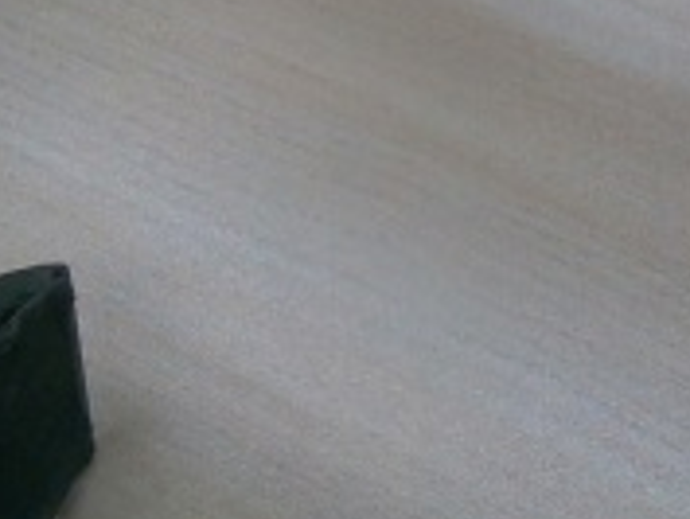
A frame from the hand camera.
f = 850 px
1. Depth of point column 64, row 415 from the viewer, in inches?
3.3 in
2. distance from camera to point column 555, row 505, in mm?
94 mm
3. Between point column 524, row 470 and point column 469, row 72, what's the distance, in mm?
56 mm
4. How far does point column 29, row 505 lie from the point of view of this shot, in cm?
7.8 cm
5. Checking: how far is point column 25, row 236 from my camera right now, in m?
0.114 m
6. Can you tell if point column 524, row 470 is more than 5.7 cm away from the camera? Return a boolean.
True
